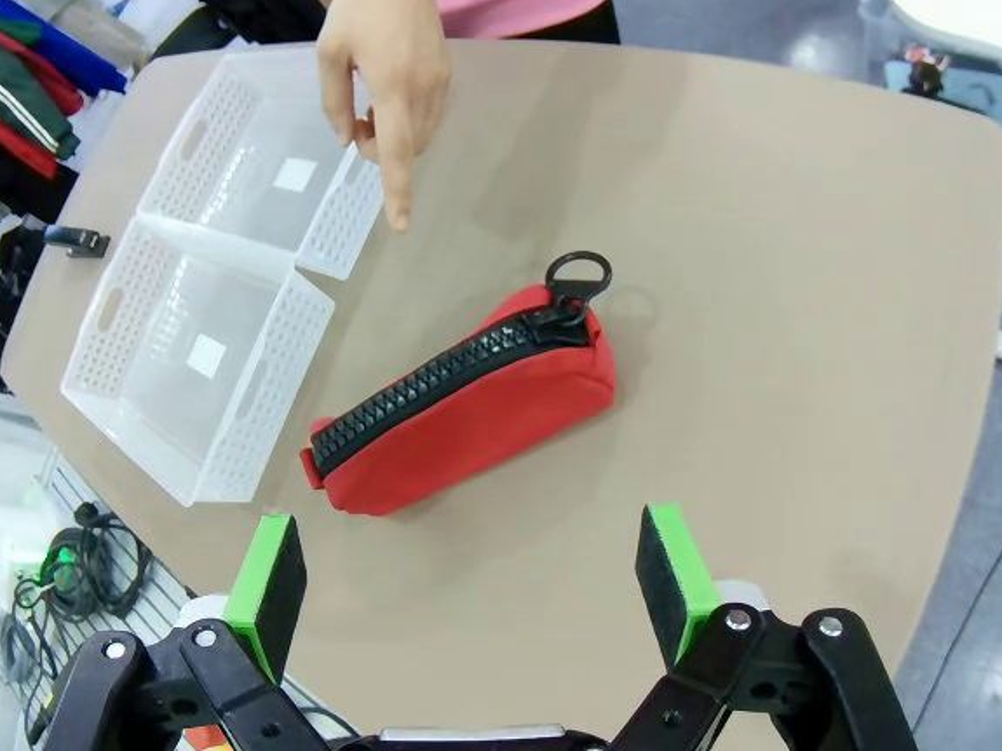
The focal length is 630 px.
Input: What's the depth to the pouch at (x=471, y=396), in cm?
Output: 36.1 centimeters
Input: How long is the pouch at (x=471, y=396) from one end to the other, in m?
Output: 0.204 meters
